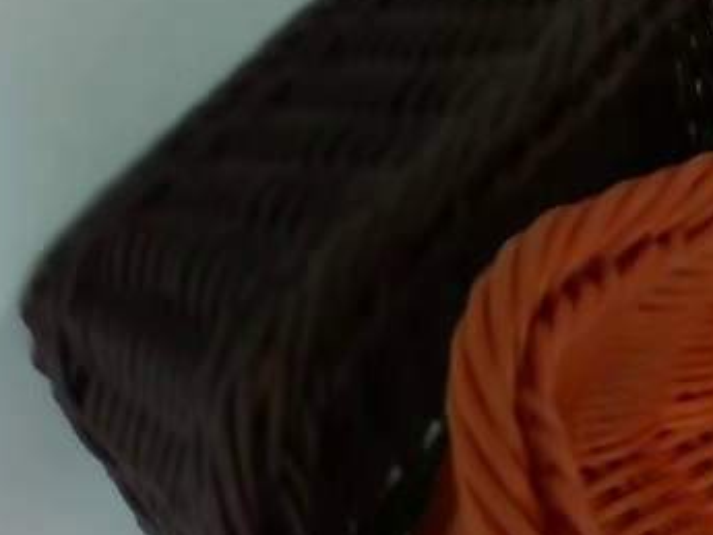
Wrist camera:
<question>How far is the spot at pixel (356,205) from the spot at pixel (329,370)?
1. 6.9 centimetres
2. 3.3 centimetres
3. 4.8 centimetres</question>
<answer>2.</answer>
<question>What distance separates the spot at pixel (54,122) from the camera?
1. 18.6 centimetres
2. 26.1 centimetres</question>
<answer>2.</answer>
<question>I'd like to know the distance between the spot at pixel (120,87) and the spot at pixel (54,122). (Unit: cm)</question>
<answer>1.8 centimetres</answer>
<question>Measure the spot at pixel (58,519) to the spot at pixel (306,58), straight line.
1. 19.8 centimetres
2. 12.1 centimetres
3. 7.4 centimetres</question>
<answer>2.</answer>
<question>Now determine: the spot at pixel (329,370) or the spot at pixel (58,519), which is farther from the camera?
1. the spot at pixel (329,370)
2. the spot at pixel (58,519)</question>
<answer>2.</answer>
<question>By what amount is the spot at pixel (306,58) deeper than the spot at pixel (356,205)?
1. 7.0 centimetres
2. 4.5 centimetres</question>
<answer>1.</answer>
